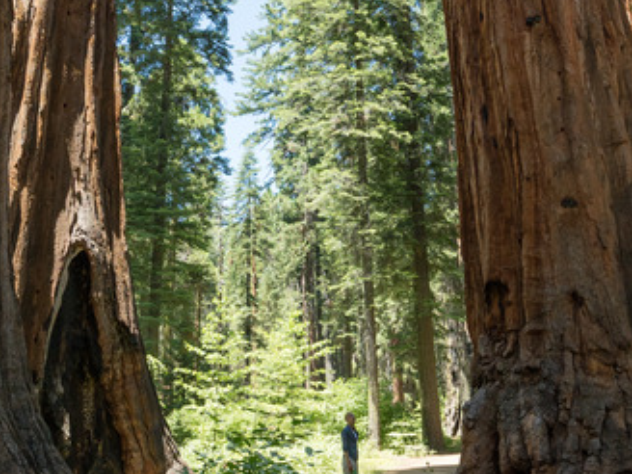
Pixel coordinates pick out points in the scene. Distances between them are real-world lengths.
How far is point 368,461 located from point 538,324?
41.9 ft

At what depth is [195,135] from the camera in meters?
22.4

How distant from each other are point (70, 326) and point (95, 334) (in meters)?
0.27

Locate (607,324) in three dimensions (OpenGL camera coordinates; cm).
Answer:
(273, -81, -694)

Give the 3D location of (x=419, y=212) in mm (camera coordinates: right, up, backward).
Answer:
(2826, 694, -20106)

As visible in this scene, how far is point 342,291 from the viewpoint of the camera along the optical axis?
28932 mm

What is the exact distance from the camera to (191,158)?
2167cm

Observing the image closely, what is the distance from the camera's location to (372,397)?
20.9 m

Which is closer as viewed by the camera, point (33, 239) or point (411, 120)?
point (33, 239)

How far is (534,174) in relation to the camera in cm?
763

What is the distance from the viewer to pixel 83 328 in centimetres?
750

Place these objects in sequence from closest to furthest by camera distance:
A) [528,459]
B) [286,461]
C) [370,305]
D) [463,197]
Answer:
[286,461] → [528,459] → [463,197] → [370,305]

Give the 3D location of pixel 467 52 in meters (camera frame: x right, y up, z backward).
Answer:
(1.83, 2.24, -8.74)

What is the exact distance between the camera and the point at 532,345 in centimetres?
738

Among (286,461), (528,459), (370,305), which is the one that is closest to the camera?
(286,461)

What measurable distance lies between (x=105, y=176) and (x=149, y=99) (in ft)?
41.5

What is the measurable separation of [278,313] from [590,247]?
36147 mm

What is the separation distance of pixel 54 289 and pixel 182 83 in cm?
1474

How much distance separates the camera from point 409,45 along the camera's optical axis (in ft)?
70.5

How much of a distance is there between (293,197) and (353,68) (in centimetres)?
1316

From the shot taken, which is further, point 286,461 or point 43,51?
point 43,51

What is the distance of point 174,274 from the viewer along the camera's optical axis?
20.3 metres

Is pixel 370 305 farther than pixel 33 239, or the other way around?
pixel 370 305
